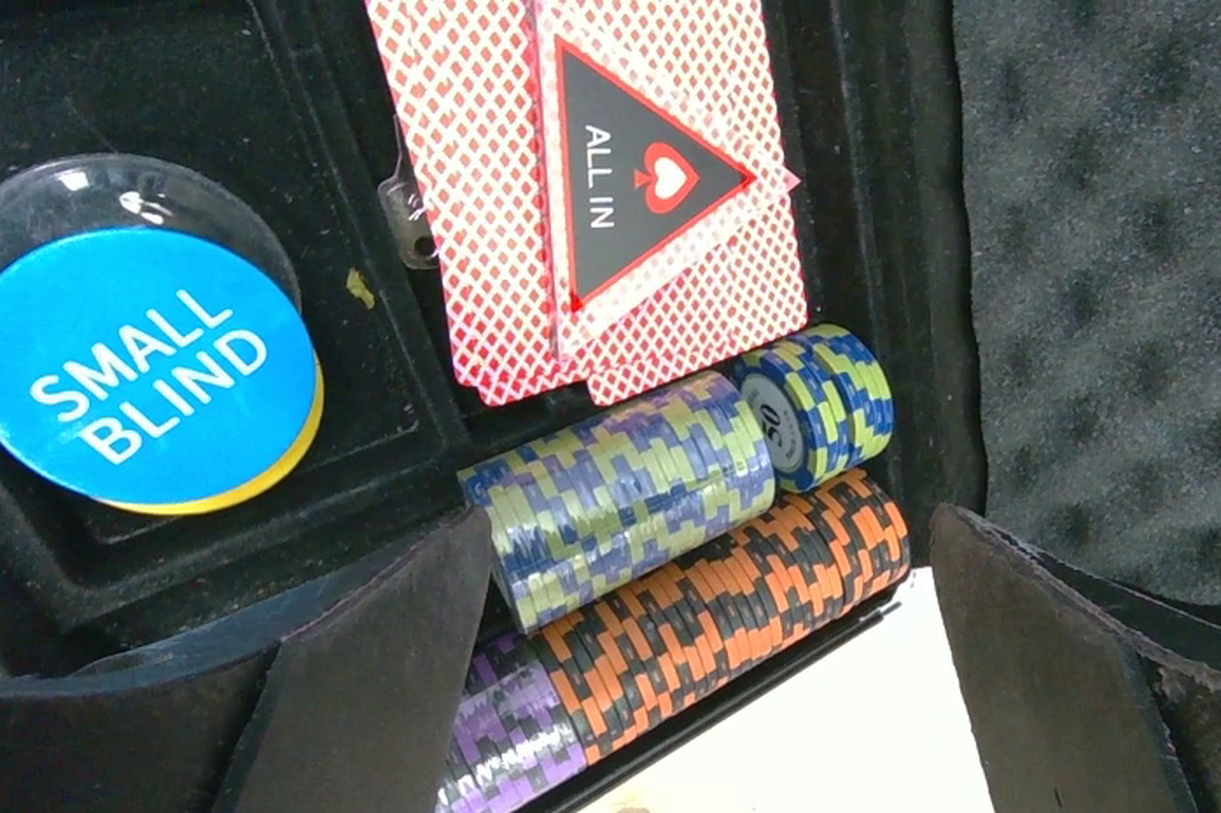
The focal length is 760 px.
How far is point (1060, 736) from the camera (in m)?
0.094
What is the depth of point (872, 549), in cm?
20.9
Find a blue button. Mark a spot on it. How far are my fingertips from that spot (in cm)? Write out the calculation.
Where the fingertips would meet: at (705, 564), depth: about 14.8 cm
Blue button: at (142, 375), depth: about 13.1 cm
Forward = object depth - fingertip depth = 13.1 - 14.8 = -1.7 cm
Right of the fingertips: about -9.8 cm
Down from the fingertips: about -3.6 cm
Distance = sqrt(forward^2 + right^2 + down^2) = sqrt((-1.7)^2 + (-9.8)^2 + (-3.6)^2) = 10.6 cm
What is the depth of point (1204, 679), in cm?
6.9
